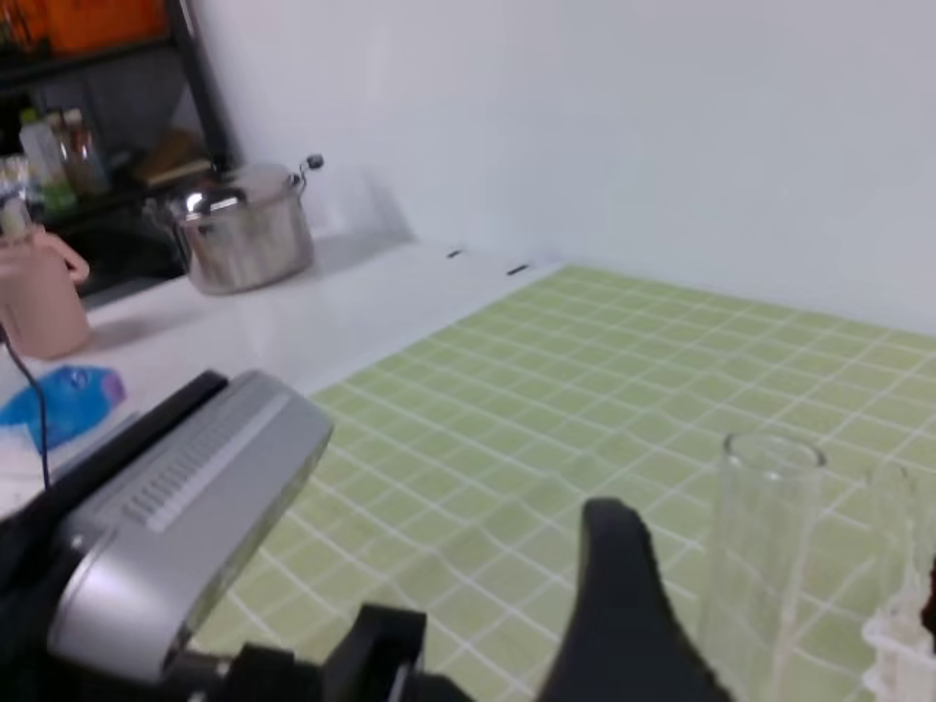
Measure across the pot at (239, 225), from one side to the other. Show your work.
True size ≈ 19.0 cm
Edge pixels: (177, 242), (304, 216)
Size in pixels = √((304 − 177)² + (242 − 216)²) = 130 px
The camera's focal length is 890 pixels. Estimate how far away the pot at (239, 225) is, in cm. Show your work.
Depth = focal length × true size / size in pixels = 890 × 19.0 / 130 = 130.1 cm
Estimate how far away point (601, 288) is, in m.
1.016
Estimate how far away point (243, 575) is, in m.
0.644
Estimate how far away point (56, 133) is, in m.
1.621
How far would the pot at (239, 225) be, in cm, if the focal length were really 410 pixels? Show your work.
Depth = focal length × true size / size in pixels = 410 × 19.0 / 130 = 59.9 cm
